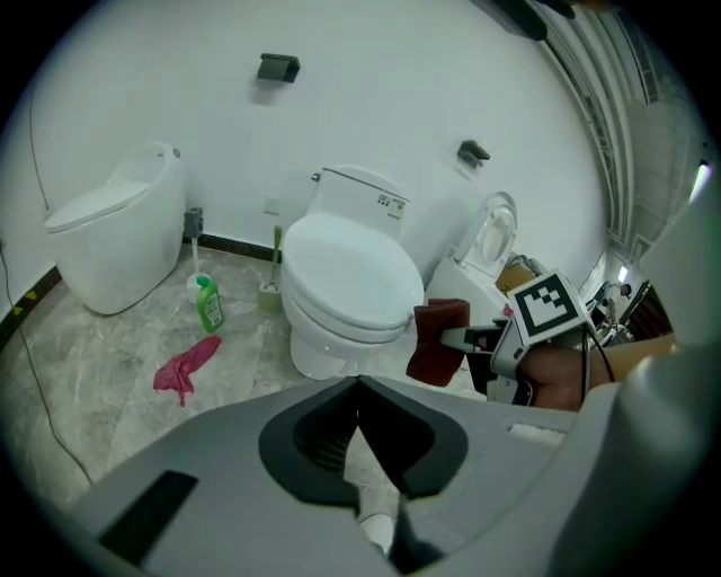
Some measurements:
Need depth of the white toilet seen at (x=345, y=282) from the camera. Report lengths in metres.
0.278m
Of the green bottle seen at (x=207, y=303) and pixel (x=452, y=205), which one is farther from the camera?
pixel (x=452, y=205)
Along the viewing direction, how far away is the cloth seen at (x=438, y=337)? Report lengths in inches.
9.6in
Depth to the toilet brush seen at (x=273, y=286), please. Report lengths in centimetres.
68.9cm
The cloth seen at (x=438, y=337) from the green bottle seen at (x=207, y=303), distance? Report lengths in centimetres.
65.6cm
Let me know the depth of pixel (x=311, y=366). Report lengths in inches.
20.5in
